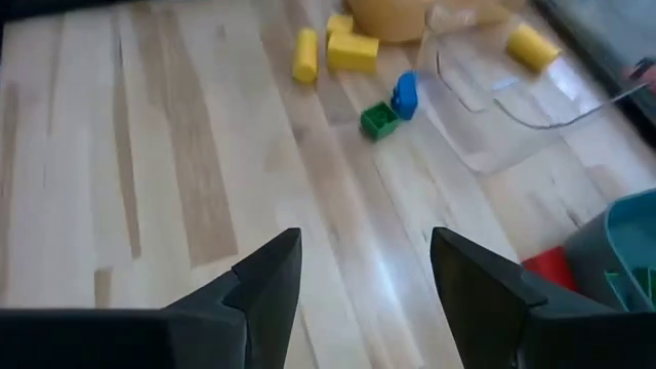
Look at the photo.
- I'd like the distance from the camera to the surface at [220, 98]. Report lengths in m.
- 0.406 metres
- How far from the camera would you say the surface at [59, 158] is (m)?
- 0.364 metres
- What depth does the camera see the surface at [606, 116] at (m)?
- 0.411 metres
